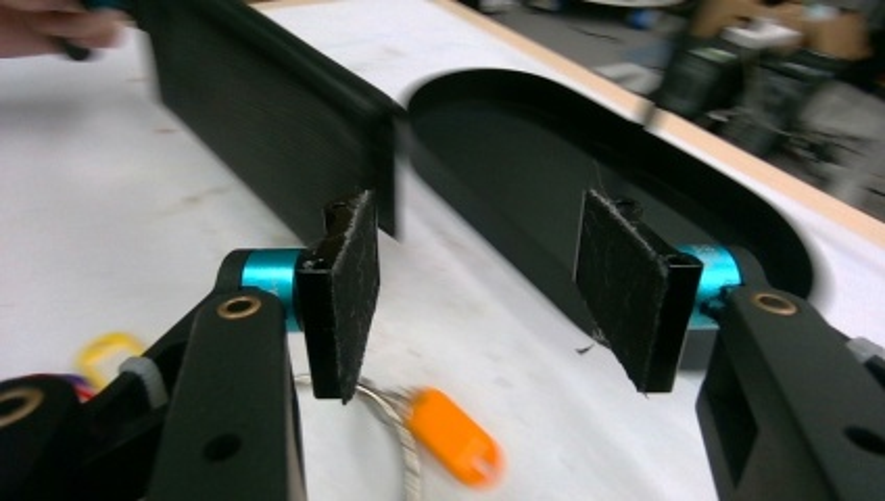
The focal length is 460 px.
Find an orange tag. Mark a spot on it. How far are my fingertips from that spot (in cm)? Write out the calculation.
Where the fingertips would meet: at (478, 276), depth ≈ 11.2 cm
Orange tag: at (453, 437), depth ≈ 18.4 cm
Ahead = object depth − fingertip depth = 18.4 − 11.2 = 7.2 cm
Right of the fingertips ≈ -0.4 cm
Down from the fingertips ≈ 7.0 cm
Total distance = √(ahead² + right² + down²) = √(7.2² + (-0.4)² + 7.0²) = 10.0 cm
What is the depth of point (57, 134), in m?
0.327
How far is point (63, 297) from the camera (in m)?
0.227
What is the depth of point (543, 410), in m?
0.203
